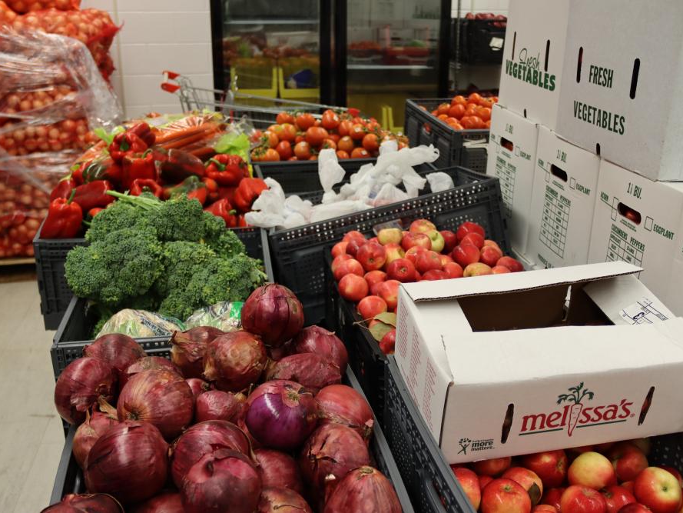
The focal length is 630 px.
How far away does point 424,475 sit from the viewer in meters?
1.05

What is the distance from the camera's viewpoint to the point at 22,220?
3679mm

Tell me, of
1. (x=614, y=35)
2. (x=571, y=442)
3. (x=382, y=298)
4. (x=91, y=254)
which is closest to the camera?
(x=571, y=442)

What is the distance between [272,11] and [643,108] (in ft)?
14.6

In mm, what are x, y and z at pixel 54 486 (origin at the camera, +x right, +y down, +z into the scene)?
(-479, 385, 1074)

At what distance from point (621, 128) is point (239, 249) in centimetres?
129

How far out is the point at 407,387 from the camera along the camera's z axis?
117cm

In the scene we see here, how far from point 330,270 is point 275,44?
385 cm

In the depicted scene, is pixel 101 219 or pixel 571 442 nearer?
pixel 571 442

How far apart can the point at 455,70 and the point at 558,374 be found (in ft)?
15.1

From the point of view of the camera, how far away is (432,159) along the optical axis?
8.32 feet

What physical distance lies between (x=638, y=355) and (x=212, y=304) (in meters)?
1.23

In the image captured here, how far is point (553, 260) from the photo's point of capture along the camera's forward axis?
1759 millimetres

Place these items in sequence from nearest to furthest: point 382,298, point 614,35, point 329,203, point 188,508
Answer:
point 188,508
point 614,35
point 382,298
point 329,203

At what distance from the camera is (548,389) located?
97 cm

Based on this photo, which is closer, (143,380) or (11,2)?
(143,380)

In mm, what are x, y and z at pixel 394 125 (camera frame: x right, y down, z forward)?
(507, -1247, 6049)

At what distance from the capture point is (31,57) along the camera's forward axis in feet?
11.4

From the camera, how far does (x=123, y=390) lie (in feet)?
3.73

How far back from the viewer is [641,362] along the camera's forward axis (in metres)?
0.99

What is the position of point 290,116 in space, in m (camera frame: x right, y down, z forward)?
(-0.28, -0.76, 3.44)

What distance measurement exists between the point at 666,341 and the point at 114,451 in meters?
0.89

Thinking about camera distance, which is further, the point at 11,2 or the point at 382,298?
the point at 11,2
